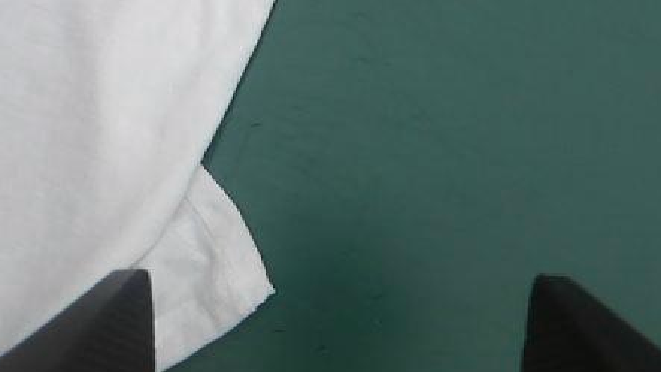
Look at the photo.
the shirt @ column 36, row 32 along-axis offset from the jaw tips (metres)	0.22
TCP lateral offset to the shirt @ column 36, row 32 (metres; use signs: + is right)	-0.13
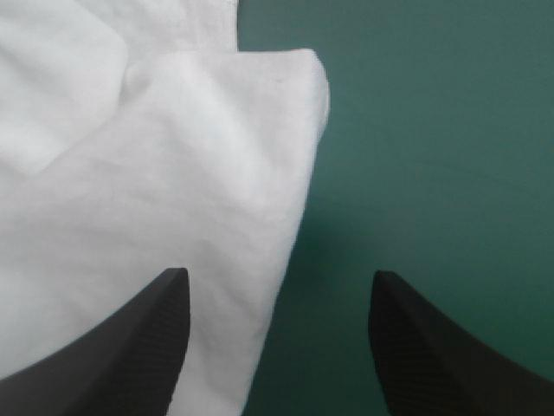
the T-shirt @ column 155, row 191 along-axis offset from the jaw tips (metres)	0.04
TCP lateral offset to the T-shirt @ column 155, row 191 (metres; use signs: + is right)	-0.04
